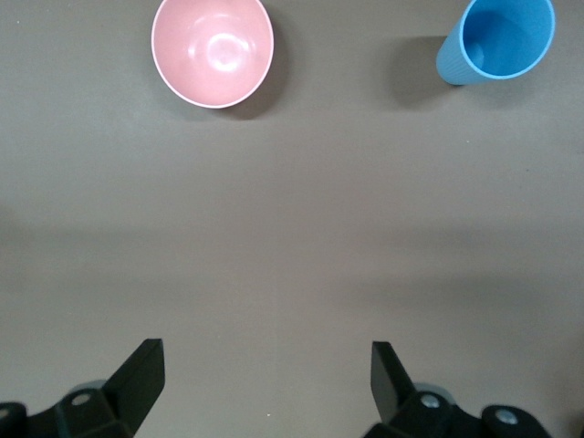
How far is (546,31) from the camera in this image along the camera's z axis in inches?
12.70

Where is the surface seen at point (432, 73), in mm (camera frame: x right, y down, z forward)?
(167, -178, 424)

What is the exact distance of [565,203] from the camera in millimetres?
444

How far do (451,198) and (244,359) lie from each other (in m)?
0.364

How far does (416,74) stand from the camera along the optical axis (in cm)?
42.6

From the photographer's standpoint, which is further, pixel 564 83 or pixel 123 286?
pixel 123 286

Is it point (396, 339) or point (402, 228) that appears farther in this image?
point (396, 339)

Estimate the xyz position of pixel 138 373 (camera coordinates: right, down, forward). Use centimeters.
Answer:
(-5.6, 5.5, 12.5)

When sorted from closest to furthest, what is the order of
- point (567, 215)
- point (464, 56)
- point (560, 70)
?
point (464, 56) → point (560, 70) → point (567, 215)

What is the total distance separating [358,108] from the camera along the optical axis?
437mm

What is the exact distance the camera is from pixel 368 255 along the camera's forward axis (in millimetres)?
473

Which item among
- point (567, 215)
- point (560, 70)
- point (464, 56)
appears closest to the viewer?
point (464, 56)

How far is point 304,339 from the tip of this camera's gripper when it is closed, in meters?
0.357

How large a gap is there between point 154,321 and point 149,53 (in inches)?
14.32

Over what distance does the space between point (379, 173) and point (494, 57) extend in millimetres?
180

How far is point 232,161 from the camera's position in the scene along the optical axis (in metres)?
0.459

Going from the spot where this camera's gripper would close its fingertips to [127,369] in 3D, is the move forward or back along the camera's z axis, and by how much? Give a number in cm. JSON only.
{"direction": "back", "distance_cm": 4.1}

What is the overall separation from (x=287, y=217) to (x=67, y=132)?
0.313m

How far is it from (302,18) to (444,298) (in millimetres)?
404

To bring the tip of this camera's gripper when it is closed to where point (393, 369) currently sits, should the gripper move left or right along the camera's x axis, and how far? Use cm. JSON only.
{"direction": "right", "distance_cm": 4.6}

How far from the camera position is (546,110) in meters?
0.425

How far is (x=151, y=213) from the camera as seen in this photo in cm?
47.8

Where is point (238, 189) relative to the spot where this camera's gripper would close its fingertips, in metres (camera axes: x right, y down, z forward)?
(-0.062, -0.101, 0.301)

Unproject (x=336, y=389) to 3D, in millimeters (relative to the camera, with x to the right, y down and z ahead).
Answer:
(61, 247, 515)

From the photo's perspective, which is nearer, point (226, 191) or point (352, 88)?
point (352, 88)

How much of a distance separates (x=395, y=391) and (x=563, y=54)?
48.2 centimetres

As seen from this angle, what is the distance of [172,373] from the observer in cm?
52.5
